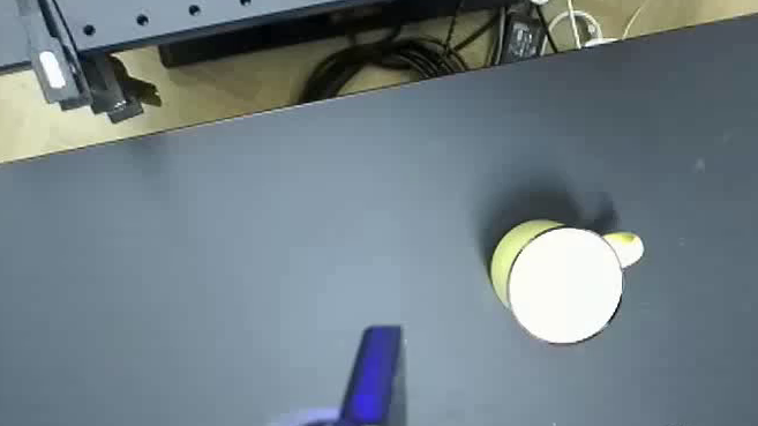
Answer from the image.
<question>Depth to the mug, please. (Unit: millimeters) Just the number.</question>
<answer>658</answer>
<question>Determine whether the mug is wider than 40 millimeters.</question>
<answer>Yes.</answer>
